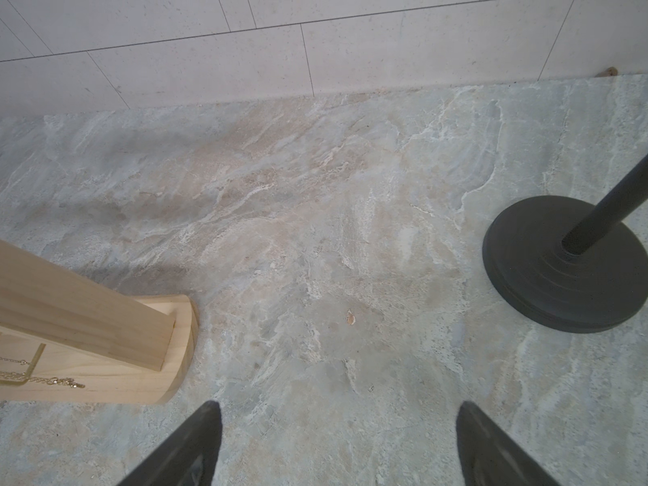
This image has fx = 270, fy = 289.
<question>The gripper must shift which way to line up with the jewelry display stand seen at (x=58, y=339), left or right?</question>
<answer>left</answer>
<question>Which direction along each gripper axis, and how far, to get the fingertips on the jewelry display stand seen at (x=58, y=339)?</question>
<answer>left by 159 mm, down by 20 mm and forward by 55 mm</answer>
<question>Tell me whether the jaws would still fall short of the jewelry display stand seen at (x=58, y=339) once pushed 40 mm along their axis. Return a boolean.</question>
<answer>true</answer>
